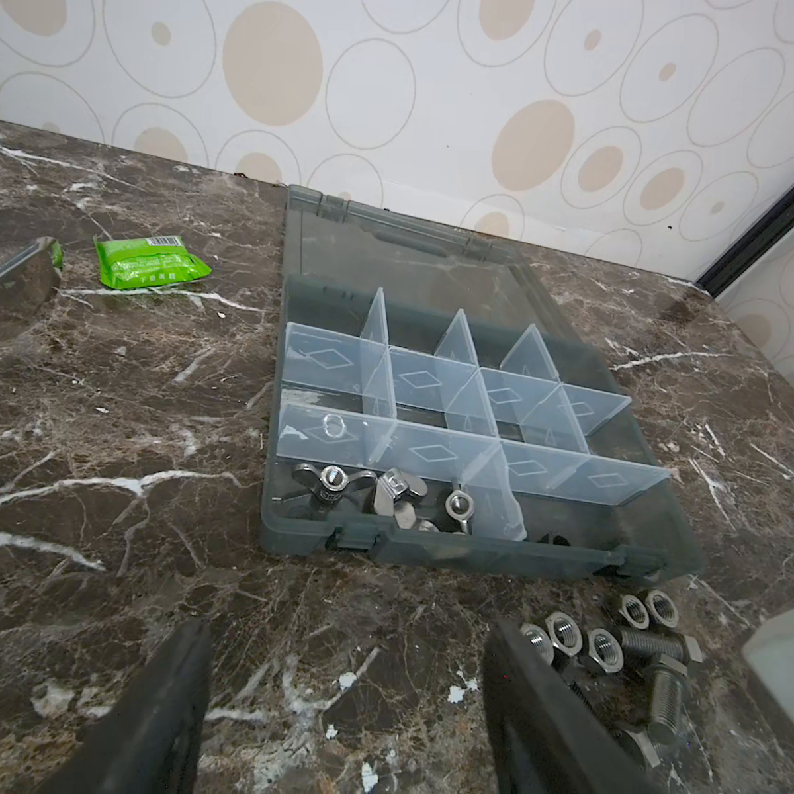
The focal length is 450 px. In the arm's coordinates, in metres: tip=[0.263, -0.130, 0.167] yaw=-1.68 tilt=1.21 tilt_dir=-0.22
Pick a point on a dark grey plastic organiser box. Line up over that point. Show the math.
Dark grey plastic organiser box: at (470, 554)
Spot straight below the gripper: (238, 746)
Offset right in the picture ≈ 0.118 m
Offset up in the picture ≈ 0.084 m
Picture right, in the arm's axes = (cos(yaw), sin(yaw)) = (cos(-1.68), sin(-1.68)) = (-0.109, -0.994)
Picture up, in the arm's axes = (-sin(yaw), cos(yaw)) = (0.994, -0.109)
Move = offset right · picture right + offset up · picture up = 0.118 · (-0.109, -0.994) + 0.084 · (0.994, -0.109) = (0.071, -0.126) m
New position = tip + move = (0.263, -0.130) + (0.071, -0.126) = (0.334, -0.256) m
Distance to move = √(0.071² + (-0.126)²) = 0.145 m
Lined up before moving (within 0.02 m)? 0.145 ≥ 0.02, so no
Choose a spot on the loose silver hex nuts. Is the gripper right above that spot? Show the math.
Loose silver hex nuts: at (607, 650)
Spot straight below the gripper: (238, 746)
Offset right in the picture ≈ 0.224 m
Offset up in the picture ≈ 0.050 m
Picture right, in the arm's axes = (cos(yaw), sin(yaw)) = (cos(-1.68), sin(-1.68)) = (-0.109, -0.994)
Picture up, in the arm's axes = (-sin(yaw), cos(yaw)) = (0.994, -0.109)
Move = offset right · picture right + offset up · picture up = 0.224 · (-0.109, -0.994) + 0.050 · (0.994, -0.109) = (0.025, -0.228) m
New position = tip + move = (0.263, -0.130) + (0.025, -0.228) = (0.288, -0.358) m
Distance to move = √(0.025² + (-0.228)²) = 0.229 m
Lined up (within 0.02 m)? 0.229 ≥ 0.02, so no
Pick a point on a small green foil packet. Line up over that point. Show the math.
Small green foil packet: at (151, 261)
Spot straight below the gripper: (238, 746)
Offset right in the picture ≈ -0.115 m
Offset up in the picture ≈ 0.289 m
Picture right, in the arm's axes = (cos(yaw), sin(yaw)) = (cos(-1.68), sin(-1.68)) = (-0.109, -0.994)
Picture up, in the arm's axes = (-sin(yaw), cos(yaw)) = (0.994, -0.109)
Move = offset right · picture right + offset up · picture up = -0.115 · (-0.109, -0.994) + 0.289 · (0.994, -0.109) = (0.300, 0.083) m
New position = tip + move = (0.263, -0.130) + (0.300, 0.083) = (0.563, -0.047) m
Distance to move = √(0.300² + 0.083²) = 0.311 m
Lined up before moving (within 0.02 m)? 0.311 ≥ 0.02, so no
